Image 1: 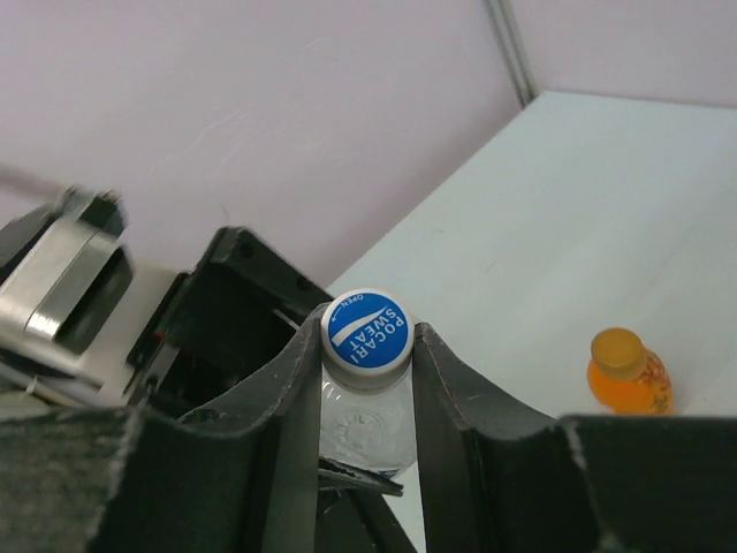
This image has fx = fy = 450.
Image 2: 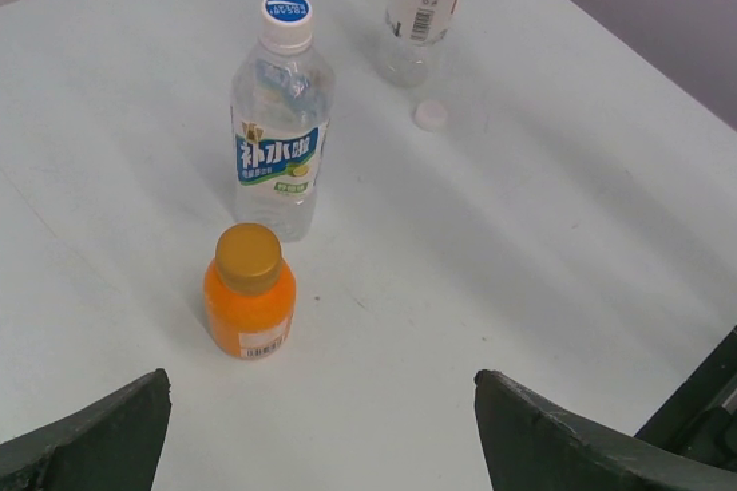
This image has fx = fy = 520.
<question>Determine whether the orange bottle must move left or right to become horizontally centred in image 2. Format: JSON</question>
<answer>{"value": "right"}</answer>
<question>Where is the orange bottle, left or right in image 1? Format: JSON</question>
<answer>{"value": "right"}</answer>
